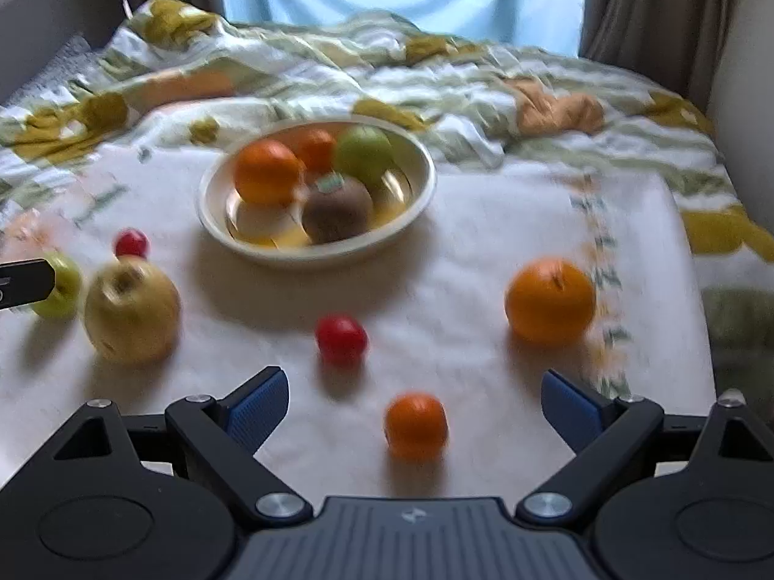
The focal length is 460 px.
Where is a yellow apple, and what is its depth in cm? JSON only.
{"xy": [131, 310], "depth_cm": 23.3}
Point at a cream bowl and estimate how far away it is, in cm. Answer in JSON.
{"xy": [211, 214], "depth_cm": 32.5}
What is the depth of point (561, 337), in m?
0.257
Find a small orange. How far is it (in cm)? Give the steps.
Location: (415, 425)
Opposite edges: (383, 428), (448, 428)
Size in pixels = 448 - 383 = 65 px
Physical size ≈ 3.2 cm
Distance from the camera = focal length × physical size / size in pixels = 460 × 3.2 / 65 = 22.6 cm
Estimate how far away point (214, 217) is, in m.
0.331
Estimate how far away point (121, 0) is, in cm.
124.7
